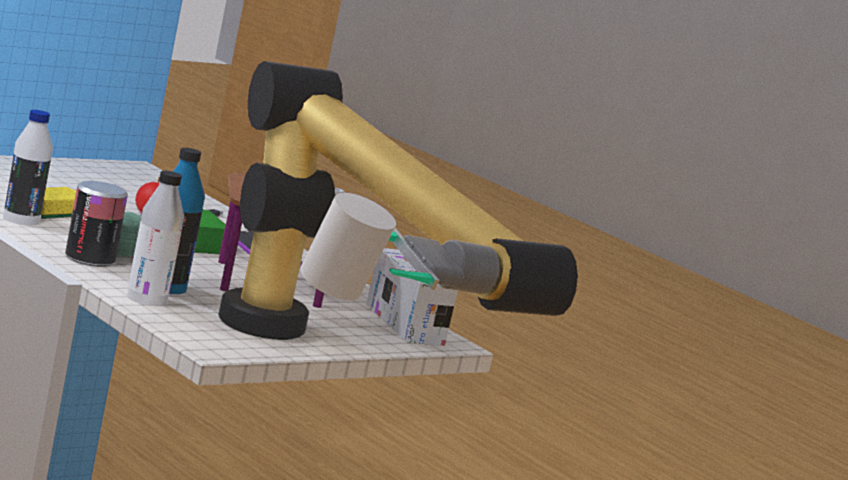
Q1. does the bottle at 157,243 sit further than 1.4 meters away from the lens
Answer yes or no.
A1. yes

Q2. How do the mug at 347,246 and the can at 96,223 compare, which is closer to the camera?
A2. mug

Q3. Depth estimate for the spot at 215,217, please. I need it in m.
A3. 3.17

